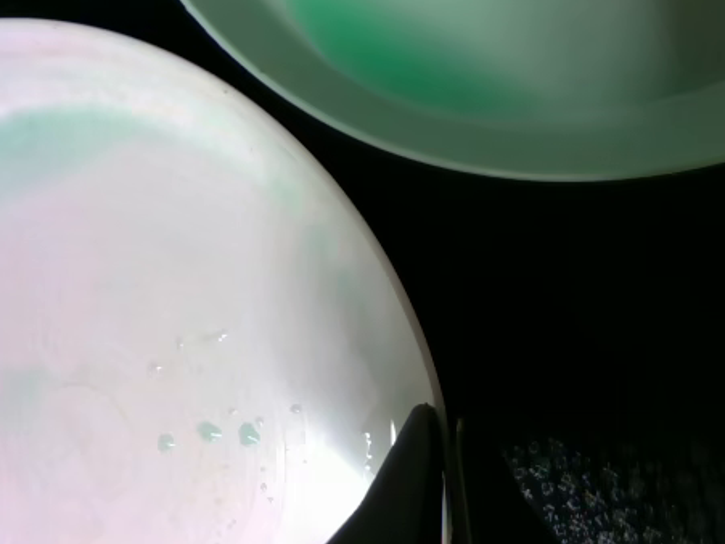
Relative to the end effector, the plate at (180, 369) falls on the left.
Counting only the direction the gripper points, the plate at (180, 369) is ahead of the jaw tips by 2cm.
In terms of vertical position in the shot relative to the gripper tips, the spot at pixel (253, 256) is further up.
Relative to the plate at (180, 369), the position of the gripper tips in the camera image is lower.
